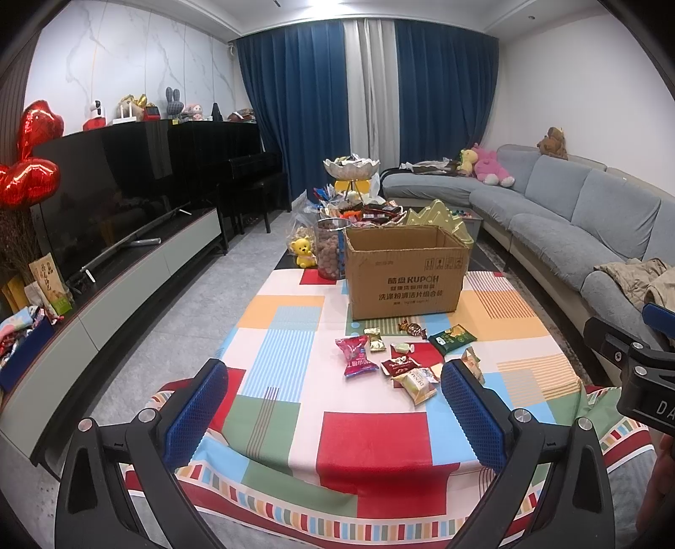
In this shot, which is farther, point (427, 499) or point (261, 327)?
point (261, 327)

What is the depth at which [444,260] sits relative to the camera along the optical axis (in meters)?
0.46

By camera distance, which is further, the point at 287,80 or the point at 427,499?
the point at 287,80

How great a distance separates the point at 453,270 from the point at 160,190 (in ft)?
6.06

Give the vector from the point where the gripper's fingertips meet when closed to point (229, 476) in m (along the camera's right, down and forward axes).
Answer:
(-0.123, 0.186, 0.096)

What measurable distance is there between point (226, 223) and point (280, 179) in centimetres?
80.4

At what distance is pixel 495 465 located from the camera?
0.06 meters

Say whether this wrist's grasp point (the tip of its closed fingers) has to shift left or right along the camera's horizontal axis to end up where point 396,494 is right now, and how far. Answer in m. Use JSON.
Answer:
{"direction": "right", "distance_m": 0.086}

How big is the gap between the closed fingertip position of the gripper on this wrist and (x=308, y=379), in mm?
304

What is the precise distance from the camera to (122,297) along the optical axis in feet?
3.02

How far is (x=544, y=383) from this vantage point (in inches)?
12.91

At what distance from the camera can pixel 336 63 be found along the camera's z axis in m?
2.02

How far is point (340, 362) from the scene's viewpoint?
43.8cm

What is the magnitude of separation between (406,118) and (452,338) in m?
2.77

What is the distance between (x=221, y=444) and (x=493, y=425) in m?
0.31

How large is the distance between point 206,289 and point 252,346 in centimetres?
121.6

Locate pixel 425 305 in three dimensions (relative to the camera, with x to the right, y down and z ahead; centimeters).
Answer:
(18.5, 3.7, 50.7)

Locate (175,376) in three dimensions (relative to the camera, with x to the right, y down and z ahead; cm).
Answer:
(-66.8, 37.7, 89.8)

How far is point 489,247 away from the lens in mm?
1759

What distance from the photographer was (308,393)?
382 mm

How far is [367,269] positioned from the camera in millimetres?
459

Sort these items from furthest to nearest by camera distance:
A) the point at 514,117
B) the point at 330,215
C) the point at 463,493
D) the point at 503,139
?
the point at 503,139, the point at 514,117, the point at 330,215, the point at 463,493

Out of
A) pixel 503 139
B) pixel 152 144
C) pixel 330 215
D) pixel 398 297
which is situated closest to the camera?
pixel 398 297

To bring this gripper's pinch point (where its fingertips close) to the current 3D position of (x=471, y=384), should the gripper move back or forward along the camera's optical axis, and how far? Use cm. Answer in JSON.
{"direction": "back", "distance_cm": 4.5}

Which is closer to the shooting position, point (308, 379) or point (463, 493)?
point (463, 493)

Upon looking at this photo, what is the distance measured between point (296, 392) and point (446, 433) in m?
0.24

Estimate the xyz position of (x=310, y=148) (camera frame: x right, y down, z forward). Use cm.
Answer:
(-26.1, -152.2, 254.9)
